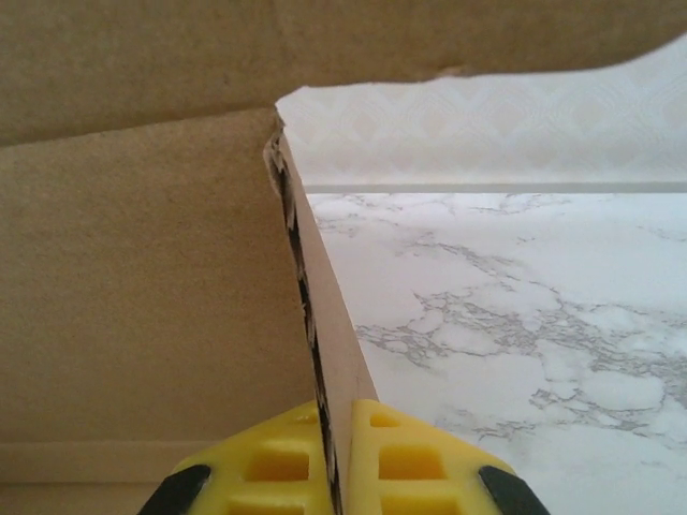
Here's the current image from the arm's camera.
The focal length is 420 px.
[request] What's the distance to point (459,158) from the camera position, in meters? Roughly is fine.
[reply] 0.40 meters
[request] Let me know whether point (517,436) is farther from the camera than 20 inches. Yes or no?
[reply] no
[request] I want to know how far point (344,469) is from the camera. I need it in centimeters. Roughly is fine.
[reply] 7 centimeters
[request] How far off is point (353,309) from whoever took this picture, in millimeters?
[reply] 300 millimeters
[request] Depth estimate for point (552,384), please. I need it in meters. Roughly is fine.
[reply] 0.23 meters
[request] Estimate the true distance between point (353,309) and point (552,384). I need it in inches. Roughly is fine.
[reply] 5 inches
